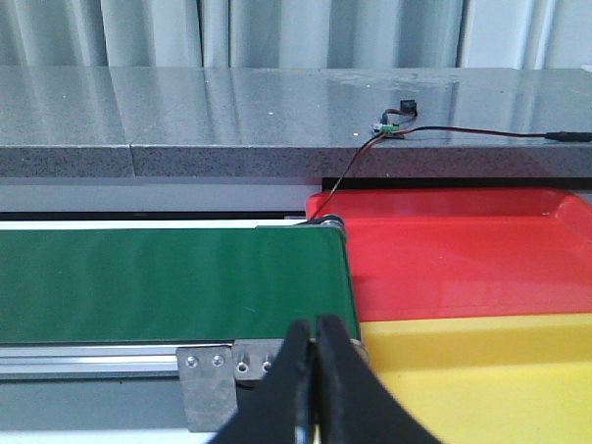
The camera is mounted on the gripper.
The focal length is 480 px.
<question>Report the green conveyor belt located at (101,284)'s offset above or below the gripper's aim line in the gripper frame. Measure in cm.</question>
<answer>9.0 centimetres down</answer>
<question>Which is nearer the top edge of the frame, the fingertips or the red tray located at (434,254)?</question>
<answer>The red tray located at (434,254)</answer>
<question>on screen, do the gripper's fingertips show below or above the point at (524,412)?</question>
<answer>Above</answer>
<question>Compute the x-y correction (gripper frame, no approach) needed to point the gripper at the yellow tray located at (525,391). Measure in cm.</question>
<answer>14.7 centimetres to the right, 16.0 centimetres down</answer>
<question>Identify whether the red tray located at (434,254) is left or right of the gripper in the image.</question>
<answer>Right</answer>
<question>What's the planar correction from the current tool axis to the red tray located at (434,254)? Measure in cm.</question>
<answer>12.7 centimetres to the right, 14.2 centimetres down</answer>
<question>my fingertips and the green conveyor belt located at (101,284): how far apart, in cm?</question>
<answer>27.2 centimetres</answer>
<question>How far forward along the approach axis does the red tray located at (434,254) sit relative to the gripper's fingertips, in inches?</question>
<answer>14.9 inches</answer>
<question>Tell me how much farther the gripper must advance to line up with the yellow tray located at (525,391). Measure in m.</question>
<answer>0.183 metres</answer>
